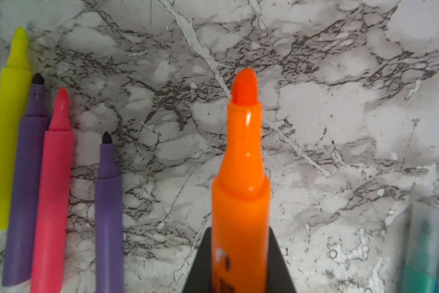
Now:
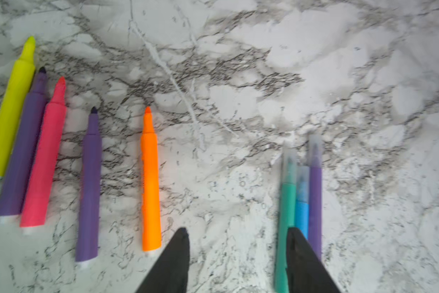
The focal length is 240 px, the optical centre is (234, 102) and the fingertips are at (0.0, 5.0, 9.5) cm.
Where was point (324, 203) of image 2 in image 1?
out of view
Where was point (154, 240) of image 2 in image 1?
out of view
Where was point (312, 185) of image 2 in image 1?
out of view
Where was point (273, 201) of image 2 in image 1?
[386, 286]
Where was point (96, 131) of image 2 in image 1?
[112, 170]
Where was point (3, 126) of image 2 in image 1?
out of view
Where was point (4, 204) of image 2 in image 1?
[10, 272]
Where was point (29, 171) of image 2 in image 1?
[34, 228]
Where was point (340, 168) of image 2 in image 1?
out of view
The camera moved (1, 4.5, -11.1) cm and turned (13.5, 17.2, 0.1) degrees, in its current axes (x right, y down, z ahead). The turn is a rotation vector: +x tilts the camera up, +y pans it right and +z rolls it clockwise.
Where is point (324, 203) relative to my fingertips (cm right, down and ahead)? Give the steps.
In image 1: out of view, so can't triangulate
Depth ≈ 26.9 cm
Right of the camera ≈ 10.0 cm
Down from the camera ≈ 10.6 cm
From the fingertips = (right, down, depth) - fingertips = (10.0, 10.6, 26.9) - (0.0, 5.0, 9.5) = (10.0, 5.6, 17.4) cm
If I closed now, would that point be between the fingertips? no
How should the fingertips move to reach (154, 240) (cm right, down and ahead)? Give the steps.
In image 1: out of view, so can't triangulate
Depth ≈ 20.3 cm
Right of the camera ≈ -6.9 cm
Down from the camera ≈ 11.0 cm
From the fingertips = (right, down, depth) - fingertips = (-6.9, 11.0, 20.3) - (0.0, 5.0, 9.5) = (-6.9, 6.0, 10.8) cm
If I closed now, would that point be between the fingertips? no
